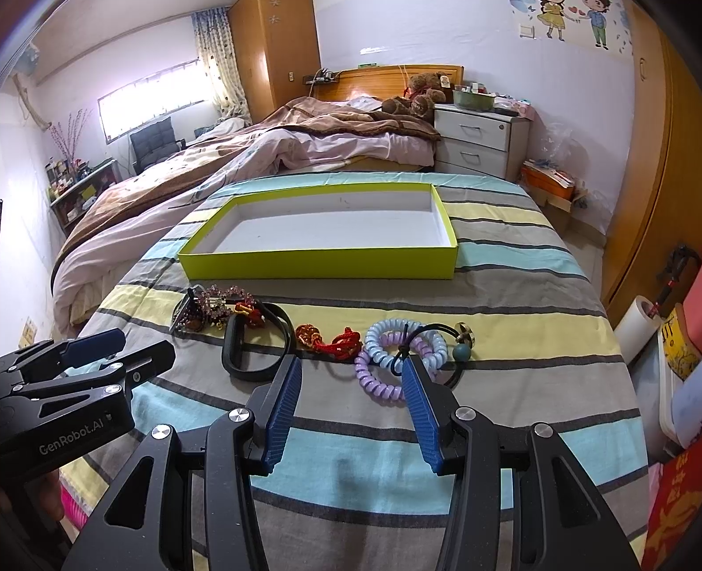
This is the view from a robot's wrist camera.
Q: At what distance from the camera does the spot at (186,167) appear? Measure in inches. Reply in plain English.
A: The spot at (186,167) sits 43.0 inches from the camera.
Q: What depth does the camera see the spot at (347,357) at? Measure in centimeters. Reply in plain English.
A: In camera coordinates, the spot at (347,357) has a depth of 17.9 centimeters.
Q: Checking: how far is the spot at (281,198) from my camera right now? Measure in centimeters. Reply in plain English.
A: From where the picture was taken, the spot at (281,198) is about 35.4 centimeters away.
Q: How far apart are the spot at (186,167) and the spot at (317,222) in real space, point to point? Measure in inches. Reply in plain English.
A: The 3D distance between the spot at (186,167) and the spot at (317,222) comes to 47.8 inches.
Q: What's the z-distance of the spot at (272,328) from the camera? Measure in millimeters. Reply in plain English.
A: The camera is separated from the spot at (272,328) by 208 millimeters.
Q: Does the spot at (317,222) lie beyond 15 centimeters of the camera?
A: yes
